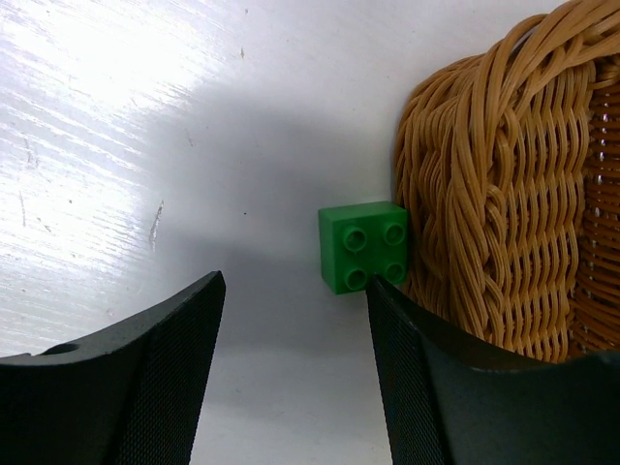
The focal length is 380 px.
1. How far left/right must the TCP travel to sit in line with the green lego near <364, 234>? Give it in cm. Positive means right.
+2.7
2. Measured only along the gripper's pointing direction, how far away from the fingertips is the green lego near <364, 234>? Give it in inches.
0.3
